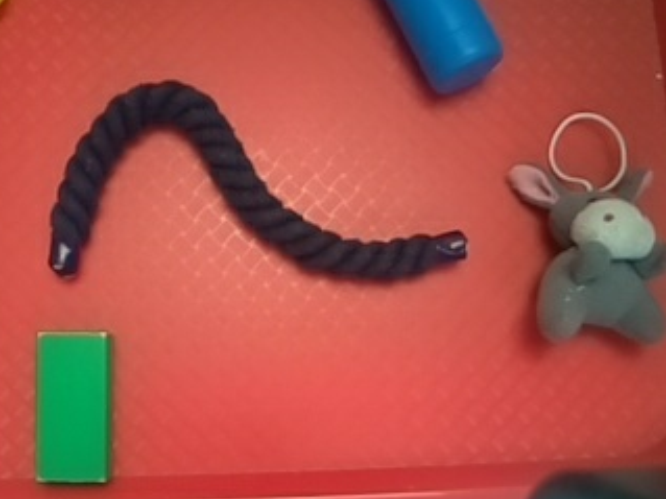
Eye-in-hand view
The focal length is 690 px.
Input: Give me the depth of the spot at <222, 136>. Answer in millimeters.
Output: ~294 millimeters
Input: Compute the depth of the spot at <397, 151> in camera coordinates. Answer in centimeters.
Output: ~31.5 centimeters
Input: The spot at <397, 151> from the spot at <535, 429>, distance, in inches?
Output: ~5.4 inches
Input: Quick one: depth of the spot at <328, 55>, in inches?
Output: ~12.6 inches
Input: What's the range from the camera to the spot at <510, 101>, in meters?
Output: ~0.327 meters
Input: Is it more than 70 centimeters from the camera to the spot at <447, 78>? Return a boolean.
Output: False
